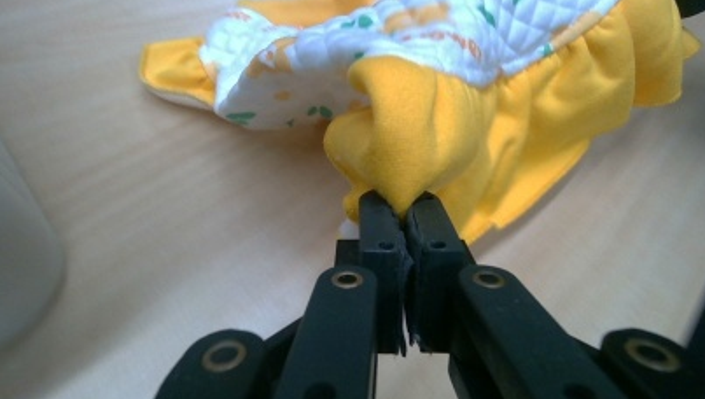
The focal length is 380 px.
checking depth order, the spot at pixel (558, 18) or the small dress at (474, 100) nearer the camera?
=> the small dress at (474, 100)
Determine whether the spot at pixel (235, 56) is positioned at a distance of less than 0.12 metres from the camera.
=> no
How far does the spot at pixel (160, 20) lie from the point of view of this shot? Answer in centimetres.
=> 25.2 centimetres
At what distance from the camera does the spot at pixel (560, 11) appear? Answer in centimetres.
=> 15.1 centimetres
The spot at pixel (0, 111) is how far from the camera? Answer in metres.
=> 0.199 metres
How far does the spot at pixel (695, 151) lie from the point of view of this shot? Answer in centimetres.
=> 26.3 centimetres
